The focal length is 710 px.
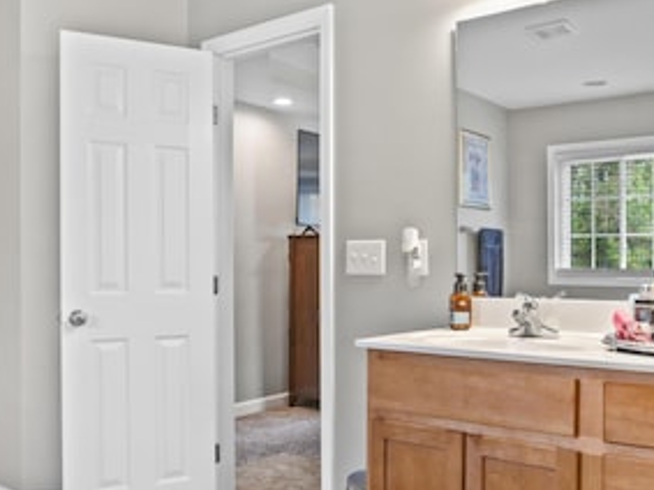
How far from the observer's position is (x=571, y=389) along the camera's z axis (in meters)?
1.64

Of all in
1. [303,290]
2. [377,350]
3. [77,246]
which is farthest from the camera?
[303,290]

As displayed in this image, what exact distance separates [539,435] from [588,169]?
0.94 metres

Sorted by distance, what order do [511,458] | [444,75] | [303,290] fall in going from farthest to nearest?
[303,290]
[444,75]
[511,458]

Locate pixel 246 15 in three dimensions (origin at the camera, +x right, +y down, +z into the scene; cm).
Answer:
(-35, -102, 322)

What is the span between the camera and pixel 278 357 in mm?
5704

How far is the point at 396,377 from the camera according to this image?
1995mm

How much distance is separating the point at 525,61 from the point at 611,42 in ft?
0.95

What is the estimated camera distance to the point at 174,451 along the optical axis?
10.3 ft

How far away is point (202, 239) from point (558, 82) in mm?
1690

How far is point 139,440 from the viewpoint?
309 cm

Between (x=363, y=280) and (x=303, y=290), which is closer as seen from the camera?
(x=363, y=280)

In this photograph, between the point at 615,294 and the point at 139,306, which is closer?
the point at 615,294

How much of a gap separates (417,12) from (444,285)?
3.32ft

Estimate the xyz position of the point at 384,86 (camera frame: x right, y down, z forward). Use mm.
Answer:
(226, -601, 2701)

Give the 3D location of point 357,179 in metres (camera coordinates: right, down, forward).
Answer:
(0.12, -0.26, 2.78)

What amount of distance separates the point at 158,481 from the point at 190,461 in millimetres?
158

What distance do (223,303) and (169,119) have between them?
2.85 ft

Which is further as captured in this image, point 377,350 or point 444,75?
point 444,75

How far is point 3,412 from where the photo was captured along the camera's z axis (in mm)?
3435

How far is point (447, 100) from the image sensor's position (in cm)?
253

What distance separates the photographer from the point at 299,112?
19.0 feet

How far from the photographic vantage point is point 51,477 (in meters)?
3.33
